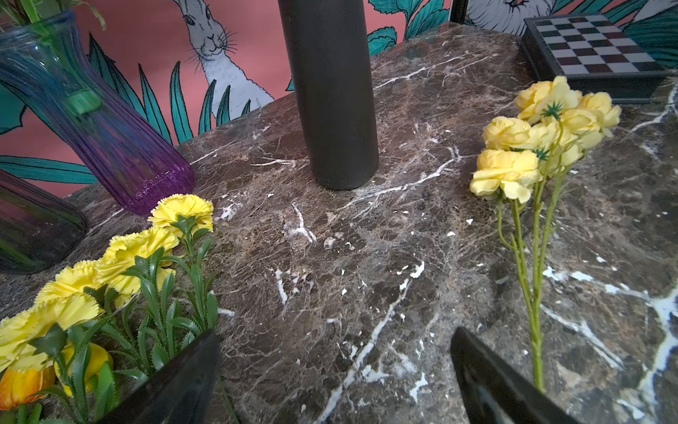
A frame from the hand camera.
Held up as a printed transparency and seen from its reverse side, which side of the black cylinder near [323, 25] would the yellow flower near [507, 171] be on, right or left?
A. right B. left
B. left
In this photo, which way should my eyes move to go from the yellow flower near [507, 171] to the black cylinder near [323, 25], right or left?
A. left B. right
A. left
